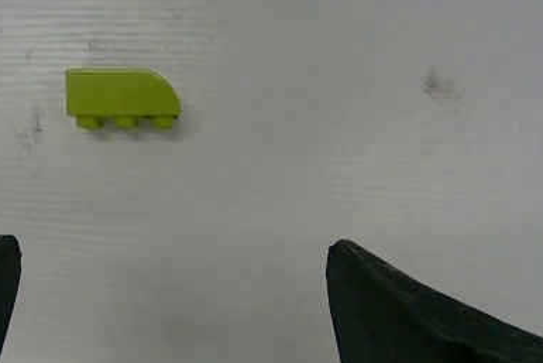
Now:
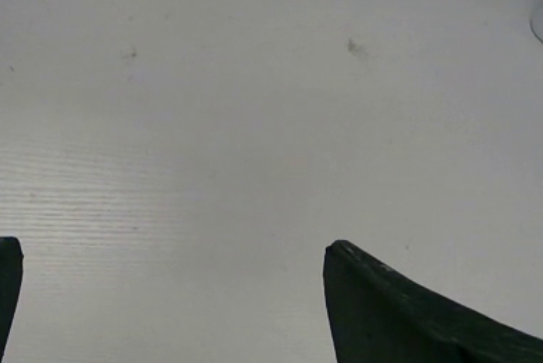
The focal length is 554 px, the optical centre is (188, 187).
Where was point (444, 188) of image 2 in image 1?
out of view
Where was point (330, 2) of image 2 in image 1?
out of view
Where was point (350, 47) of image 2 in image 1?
[428, 86]
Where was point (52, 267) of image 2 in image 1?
out of view
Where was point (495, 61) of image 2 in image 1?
out of view
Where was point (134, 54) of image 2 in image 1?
[39, 128]
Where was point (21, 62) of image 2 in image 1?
out of view
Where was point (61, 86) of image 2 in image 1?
out of view
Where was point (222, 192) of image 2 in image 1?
out of view
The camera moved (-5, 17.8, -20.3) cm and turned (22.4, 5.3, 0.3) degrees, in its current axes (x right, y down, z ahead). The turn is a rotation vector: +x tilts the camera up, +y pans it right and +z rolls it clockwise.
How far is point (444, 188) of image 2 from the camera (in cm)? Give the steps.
In image 1: out of view, so can't triangulate
Depth ≈ 44.2 cm
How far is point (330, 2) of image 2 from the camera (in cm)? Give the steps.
In image 1: out of view, so can't triangulate
Depth ≈ 48.8 cm
